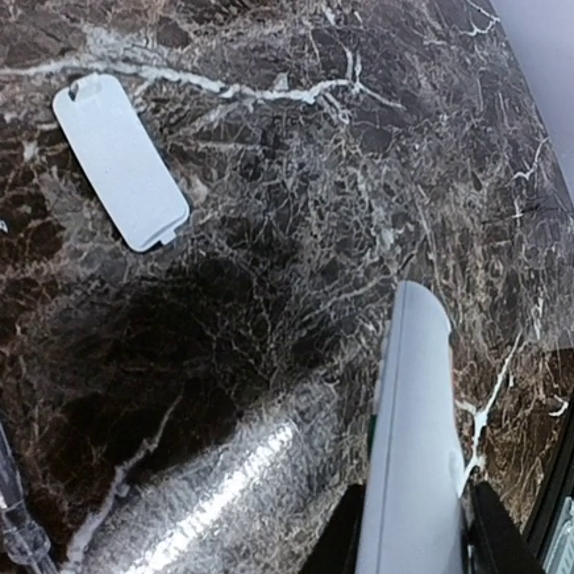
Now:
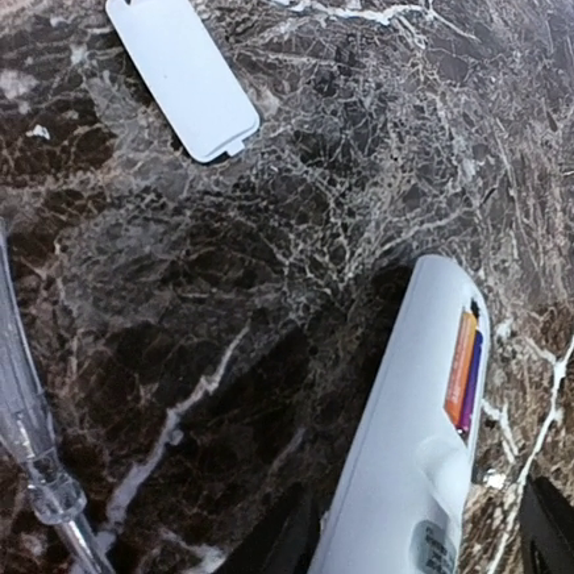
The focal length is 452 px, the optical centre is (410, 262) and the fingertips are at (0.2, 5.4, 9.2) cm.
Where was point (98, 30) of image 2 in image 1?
[46, 126]
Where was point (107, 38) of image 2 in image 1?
[54, 134]
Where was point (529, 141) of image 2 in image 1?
[451, 204]
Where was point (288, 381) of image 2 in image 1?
[218, 440]
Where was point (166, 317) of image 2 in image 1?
[112, 388]
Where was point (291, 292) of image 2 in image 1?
[219, 364]
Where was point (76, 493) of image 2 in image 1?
[42, 537]
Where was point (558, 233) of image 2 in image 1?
[479, 290]
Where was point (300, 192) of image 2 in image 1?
[226, 274]
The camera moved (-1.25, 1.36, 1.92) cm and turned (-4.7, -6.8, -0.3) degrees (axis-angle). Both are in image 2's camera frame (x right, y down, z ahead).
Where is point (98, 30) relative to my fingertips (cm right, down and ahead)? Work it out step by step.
Same point in image 1: (46, 126)
Lens distortion: too large to triangulate
Depth ≈ 9.5 cm
Right of the camera ≈ -8.8 cm
Down from the camera ≈ -6.6 cm
Offset = (right, down, depth) - fingertips = (-8.8, -6.6, 9.5) - (0.2, 5.4, 9.2) = (-9.0, -12.0, 0.3) cm
If I closed now, would that point be between the fingertips? no
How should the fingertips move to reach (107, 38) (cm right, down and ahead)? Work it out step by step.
Same point in image 1: (54, 134)
Lens distortion: too large to triangulate
Depth ≈ 9.7 cm
Right of the camera ≈ -8.6 cm
Down from the camera ≈ -6.3 cm
Offset = (right, down, depth) - fingertips = (-8.6, -6.3, 9.7) - (0.2, 5.4, 9.2) = (-8.8, -11.7, 0.5) cm
If I closed now, would that point be between the fingertips? no
